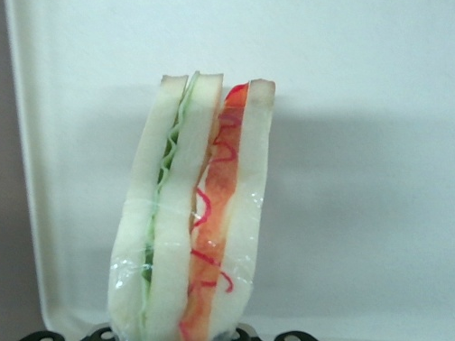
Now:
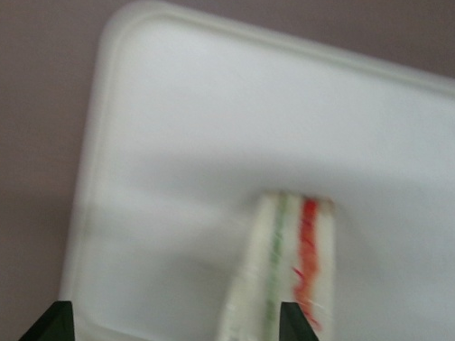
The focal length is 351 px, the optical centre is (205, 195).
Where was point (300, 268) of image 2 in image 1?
moved
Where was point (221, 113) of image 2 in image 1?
[196, 37]
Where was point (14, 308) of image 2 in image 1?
[5, 323]
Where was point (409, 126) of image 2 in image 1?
[429, 6]
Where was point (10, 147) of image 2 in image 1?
out of view
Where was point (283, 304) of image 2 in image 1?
on the gripper
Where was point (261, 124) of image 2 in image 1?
[247, 41]
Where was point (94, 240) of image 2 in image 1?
[76, 227]
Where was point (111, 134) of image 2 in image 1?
[66, 94]
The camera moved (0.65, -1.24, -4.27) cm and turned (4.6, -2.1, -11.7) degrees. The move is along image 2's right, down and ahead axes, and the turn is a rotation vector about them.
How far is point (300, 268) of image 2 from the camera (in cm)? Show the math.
Match in image 1: it moved, so can't triangulate
Depth ~ 21.8 cm
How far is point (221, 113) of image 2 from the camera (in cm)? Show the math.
Match in image 1: (196, 37)
Lens distortion: small
Without the rotation = (196, 37) rotated by (-4.6, 2.1, 11.7) degrees = (237, 72)
Shift in y = 72 - 113 = -41 px
Pixels from centre = 72 - 195 = -123 px
Depth = (focal length * move down - pixels from centre * move ahead) / shift = (351 * (-1.24) - (-123) * (-4.27)) / (-41) = (-435.24 - 525.21) / (-41) = -960.45 / (-41) = 23.4 cm
